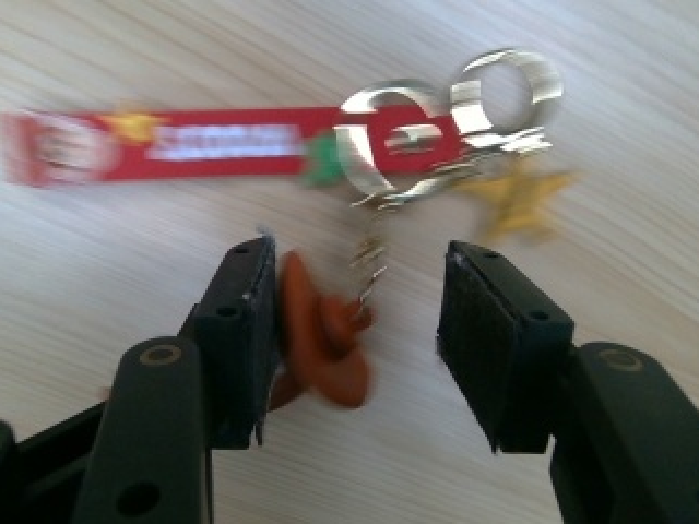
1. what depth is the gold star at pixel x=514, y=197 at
0.134 m.
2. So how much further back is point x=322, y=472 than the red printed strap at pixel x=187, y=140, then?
0.028 m.
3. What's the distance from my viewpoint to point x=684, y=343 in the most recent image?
0.152 m.
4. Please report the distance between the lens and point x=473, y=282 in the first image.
0.090 m.
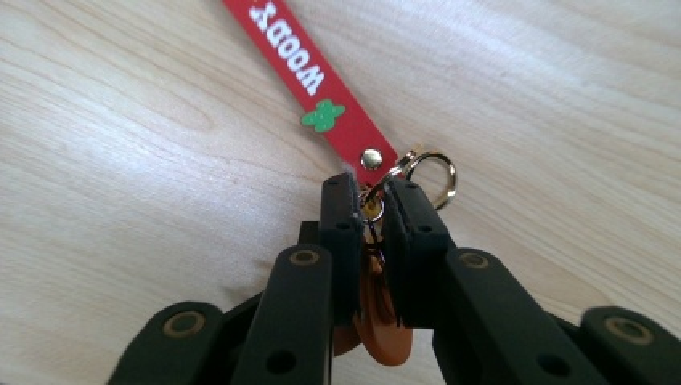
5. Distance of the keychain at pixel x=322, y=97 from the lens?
0.125 m.
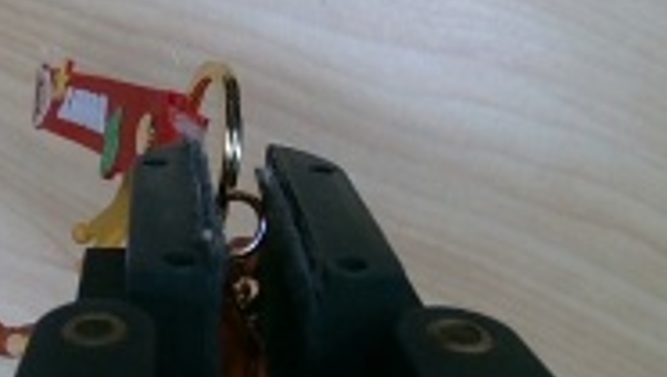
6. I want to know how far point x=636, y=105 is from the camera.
0.326 m.
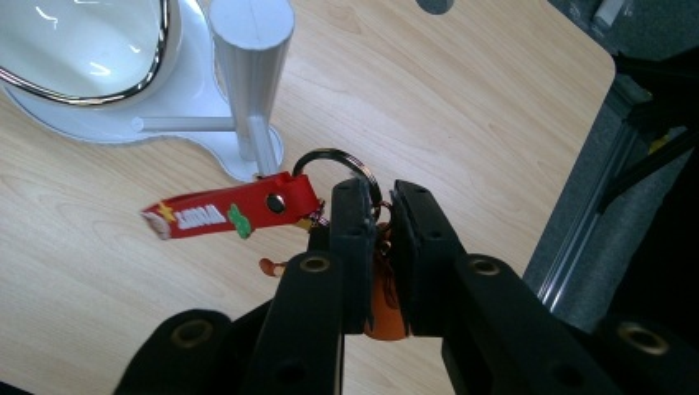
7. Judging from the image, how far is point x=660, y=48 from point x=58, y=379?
1.925 m.
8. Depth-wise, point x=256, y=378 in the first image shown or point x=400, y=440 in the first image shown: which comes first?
Point x=256, y=378 in the first image shown.
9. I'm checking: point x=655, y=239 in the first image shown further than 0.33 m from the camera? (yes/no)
No.
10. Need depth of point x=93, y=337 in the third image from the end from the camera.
0.141 m.
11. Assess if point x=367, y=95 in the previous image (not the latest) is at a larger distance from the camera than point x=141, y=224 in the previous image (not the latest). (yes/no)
Yes.
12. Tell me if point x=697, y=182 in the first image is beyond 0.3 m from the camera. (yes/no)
No.
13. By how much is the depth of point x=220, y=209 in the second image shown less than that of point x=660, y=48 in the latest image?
1.228 m.
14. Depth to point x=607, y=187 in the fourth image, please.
1.260 m.
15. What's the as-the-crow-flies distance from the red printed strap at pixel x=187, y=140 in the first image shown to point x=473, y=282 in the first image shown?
0.078 m.
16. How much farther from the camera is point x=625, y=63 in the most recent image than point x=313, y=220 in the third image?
1.121 m.
